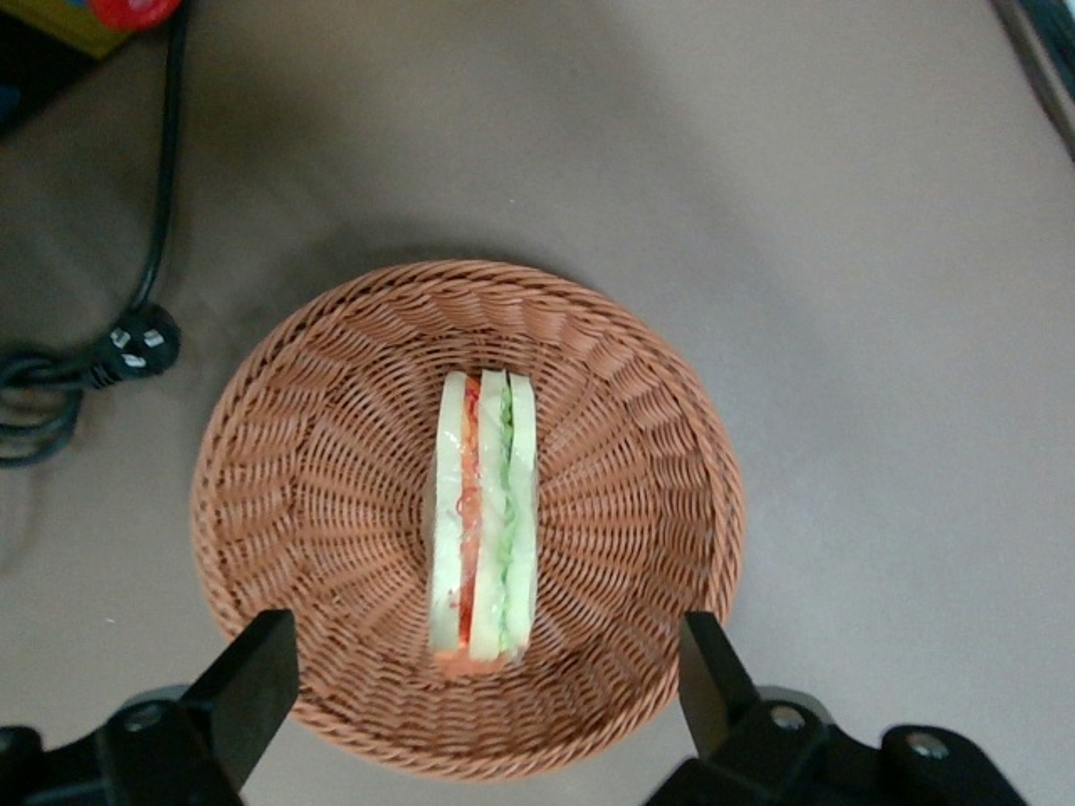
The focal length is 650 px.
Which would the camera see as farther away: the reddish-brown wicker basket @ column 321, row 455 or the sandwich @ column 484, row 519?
The farther one is the reddish-brown wicker basket.
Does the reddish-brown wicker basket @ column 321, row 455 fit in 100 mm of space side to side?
no
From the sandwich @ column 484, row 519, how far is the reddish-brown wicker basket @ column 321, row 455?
13.0 cm or so.
